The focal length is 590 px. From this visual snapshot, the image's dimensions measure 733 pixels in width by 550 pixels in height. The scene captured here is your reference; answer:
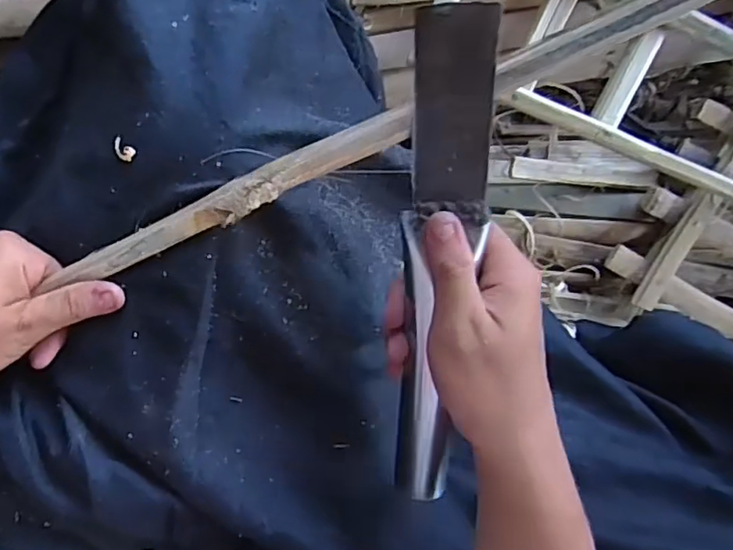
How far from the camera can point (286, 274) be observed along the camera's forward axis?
0.320 metres

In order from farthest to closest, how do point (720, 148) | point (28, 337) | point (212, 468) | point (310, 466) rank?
point (720, 148) > point (310, 466) > point (212, 468) > point (28, 337)

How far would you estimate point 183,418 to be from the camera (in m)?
0.298

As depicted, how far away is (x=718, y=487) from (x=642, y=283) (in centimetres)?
16.5

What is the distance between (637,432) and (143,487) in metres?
0.331

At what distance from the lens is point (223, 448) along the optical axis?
313 mm

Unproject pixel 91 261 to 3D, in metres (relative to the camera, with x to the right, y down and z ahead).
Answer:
(-0.144, -0.007, 0.286)

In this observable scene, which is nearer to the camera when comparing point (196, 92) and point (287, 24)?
point (196, 92)

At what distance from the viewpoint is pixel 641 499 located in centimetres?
40.9

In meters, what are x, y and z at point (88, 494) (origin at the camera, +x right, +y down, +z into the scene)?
(-0.144, 0.113, 0.287)

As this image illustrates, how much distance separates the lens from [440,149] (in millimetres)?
276

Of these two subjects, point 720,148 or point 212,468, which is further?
point 720,148

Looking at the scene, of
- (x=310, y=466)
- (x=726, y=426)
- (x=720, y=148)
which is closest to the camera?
(x=310, y=466)

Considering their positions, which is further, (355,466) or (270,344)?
(355,466)

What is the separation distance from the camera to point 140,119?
282mm

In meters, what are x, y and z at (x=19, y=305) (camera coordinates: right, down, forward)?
(-0.172, 0.015, 0.268)

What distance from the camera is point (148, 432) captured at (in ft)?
0.963

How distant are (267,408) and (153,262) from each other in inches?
4.32

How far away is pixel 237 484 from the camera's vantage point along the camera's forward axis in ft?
1.025

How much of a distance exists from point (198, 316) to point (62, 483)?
0.372 ft

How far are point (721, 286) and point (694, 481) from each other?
0.682 feet

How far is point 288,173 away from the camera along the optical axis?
0.273 meters

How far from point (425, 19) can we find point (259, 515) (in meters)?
0.259
